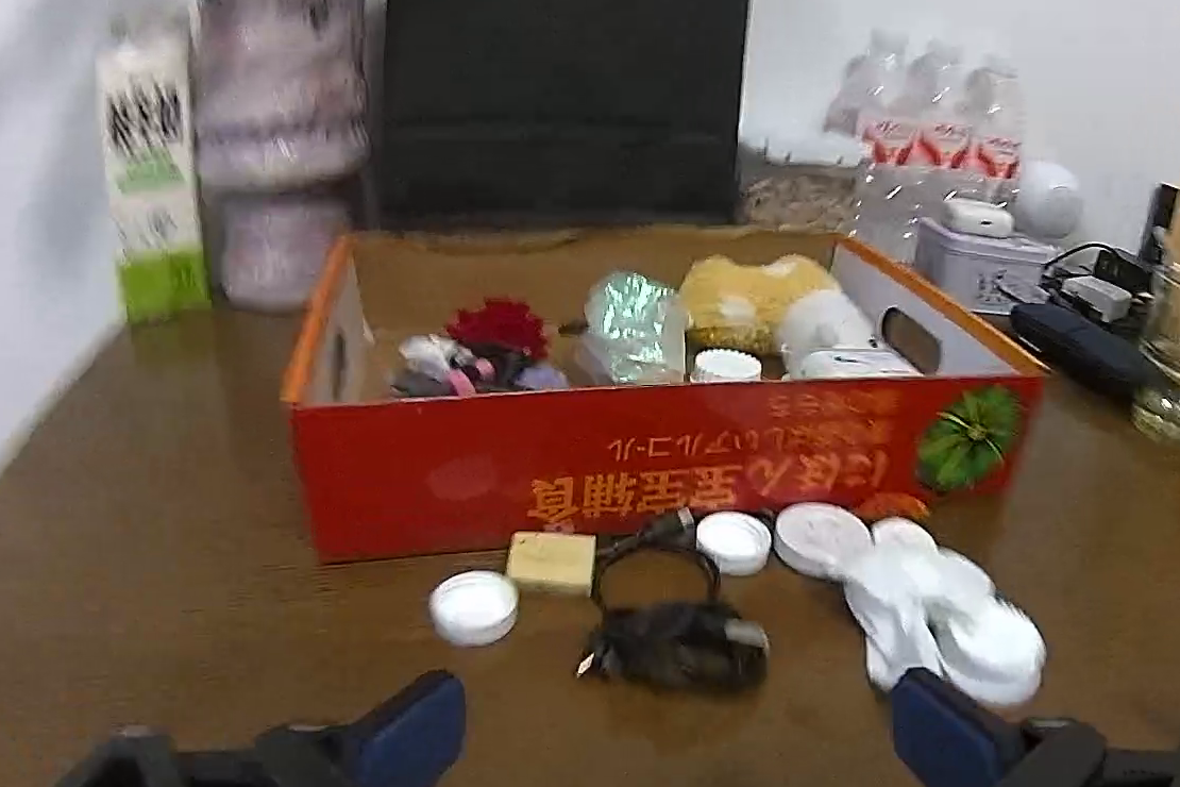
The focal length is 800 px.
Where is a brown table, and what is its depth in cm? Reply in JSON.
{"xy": [155, 539], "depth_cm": 29.5}
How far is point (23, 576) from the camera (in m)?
0.260
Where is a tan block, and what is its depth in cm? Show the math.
Pixel: (550, 566)
Edges: (507, 555), (594, 567)
Size in pixels = sqrt((594 - 507)^2 + (567 - 555)^2) = 88 px
Actual size ≈ 3.3 cm
Distance = focal length * actual size / size in pixels = 800 * 3.3 / 88 = 30.0 cm
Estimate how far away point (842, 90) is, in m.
0.638
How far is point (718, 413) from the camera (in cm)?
30.3
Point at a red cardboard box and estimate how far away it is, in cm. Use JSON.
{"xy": [668, 453], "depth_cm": 30.8}
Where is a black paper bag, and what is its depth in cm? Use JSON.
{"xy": [572, 50], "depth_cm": 48.3}
